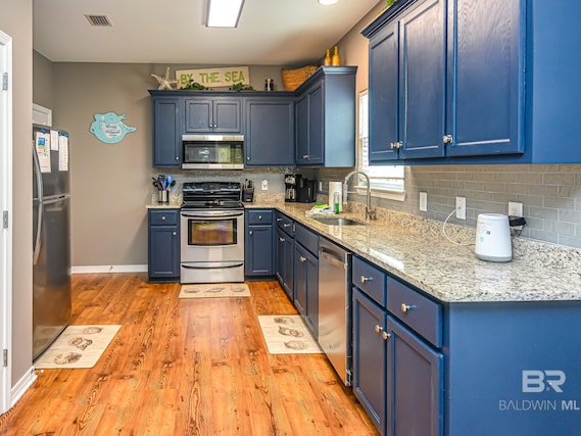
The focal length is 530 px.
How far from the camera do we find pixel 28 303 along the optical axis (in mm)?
3174

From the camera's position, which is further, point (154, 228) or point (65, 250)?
point (154, 228)

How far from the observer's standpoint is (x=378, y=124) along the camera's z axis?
3.19m

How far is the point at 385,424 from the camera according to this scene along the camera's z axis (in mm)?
2258

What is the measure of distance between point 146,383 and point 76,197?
405 cm

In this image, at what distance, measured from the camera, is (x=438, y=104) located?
2.38 metres

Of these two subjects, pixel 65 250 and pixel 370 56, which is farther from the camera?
pixel 65 250

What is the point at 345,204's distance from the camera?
503 centimetres

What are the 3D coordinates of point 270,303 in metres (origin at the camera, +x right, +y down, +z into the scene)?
(-0.20, 0.83, 5.11)

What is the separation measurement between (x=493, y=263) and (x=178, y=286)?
14.1 ft

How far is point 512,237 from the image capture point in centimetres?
234

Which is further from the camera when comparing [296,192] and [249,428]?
[296,192]

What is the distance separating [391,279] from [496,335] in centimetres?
56

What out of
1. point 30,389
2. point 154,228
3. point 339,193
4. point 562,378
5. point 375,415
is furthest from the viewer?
point 154,228

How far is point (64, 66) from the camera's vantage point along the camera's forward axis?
649 centimetres

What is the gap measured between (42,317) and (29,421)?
1.08 m

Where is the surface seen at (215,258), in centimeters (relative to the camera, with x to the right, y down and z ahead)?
(-84, 46, 600)

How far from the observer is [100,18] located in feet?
15.4

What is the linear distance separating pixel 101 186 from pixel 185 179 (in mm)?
1032

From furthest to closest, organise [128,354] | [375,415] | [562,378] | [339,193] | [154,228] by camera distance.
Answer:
[154,228]
[339,193]
[128,354]
[375,415]
[562,378]

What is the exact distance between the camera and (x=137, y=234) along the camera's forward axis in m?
6.73

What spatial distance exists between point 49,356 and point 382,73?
288 centimetres

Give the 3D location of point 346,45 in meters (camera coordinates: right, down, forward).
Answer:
(0.55, -1.68, 5.18)
